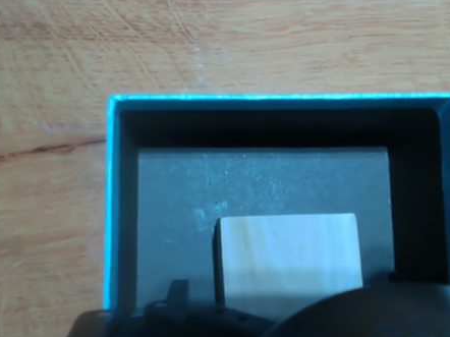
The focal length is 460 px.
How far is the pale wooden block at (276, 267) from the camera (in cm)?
19.1
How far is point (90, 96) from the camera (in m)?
0.269
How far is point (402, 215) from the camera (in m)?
0.242
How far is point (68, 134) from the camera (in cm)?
26.6
